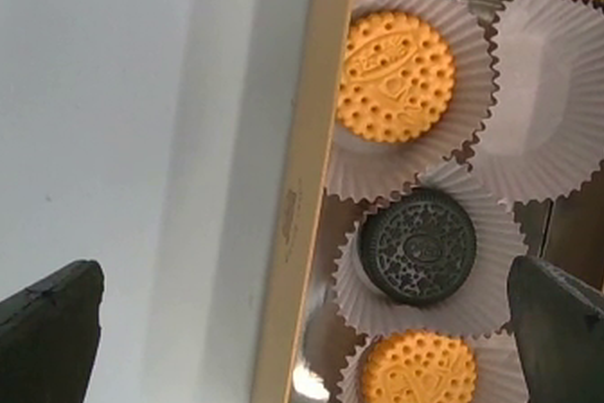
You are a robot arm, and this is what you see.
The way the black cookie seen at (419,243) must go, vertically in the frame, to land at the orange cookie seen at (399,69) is up.
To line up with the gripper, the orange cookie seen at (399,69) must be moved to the left in this image.
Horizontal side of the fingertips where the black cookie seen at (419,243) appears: right
